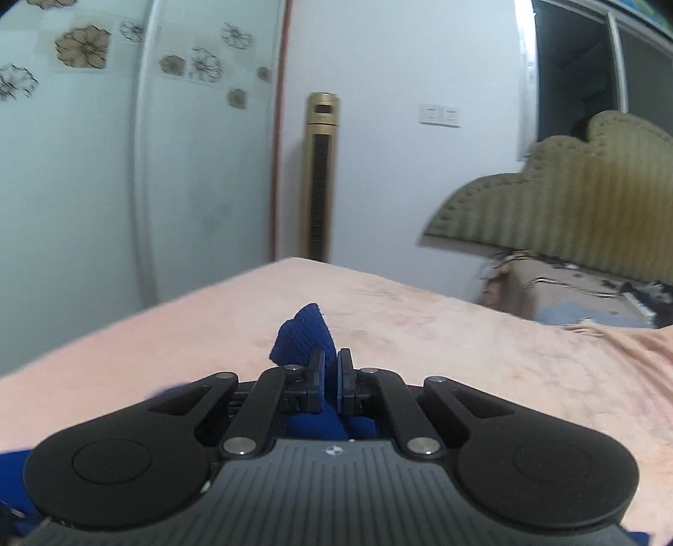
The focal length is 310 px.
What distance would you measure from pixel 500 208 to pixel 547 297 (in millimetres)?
528

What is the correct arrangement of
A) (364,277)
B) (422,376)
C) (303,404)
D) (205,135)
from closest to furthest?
(303,404) → (422,376) → (364,277) → (205,135)

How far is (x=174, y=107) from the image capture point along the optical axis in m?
0.792

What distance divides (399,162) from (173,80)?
96.0 cm

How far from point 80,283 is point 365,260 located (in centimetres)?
118.4

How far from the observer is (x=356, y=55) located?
3.799 ft

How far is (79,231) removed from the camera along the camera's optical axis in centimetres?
63.2

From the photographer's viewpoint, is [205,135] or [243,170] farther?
[243,170]

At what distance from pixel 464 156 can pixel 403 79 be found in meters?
0.436

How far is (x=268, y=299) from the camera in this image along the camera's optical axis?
1.837ft

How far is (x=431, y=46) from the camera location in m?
1.043

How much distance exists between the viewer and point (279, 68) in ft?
4.123

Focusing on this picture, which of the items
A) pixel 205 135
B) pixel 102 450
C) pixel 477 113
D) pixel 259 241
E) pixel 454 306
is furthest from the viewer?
pixel 259 241

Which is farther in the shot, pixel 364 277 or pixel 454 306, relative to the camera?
pixel 364 277

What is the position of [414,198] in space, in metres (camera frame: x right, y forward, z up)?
(0.355, 1.300, 0.364)

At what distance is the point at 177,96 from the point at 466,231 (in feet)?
3.983

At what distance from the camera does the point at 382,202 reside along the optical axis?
1354 mm

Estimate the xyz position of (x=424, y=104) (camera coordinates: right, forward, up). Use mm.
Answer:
(393, 1156, 765)

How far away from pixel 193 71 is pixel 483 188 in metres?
1.194

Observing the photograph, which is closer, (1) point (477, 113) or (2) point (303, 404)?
(2) point (303, 404)

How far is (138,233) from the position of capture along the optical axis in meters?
0.793

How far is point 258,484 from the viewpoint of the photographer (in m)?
0.045

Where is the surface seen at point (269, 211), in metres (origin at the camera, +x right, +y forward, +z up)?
(-0.317, 1.519, 0.355)
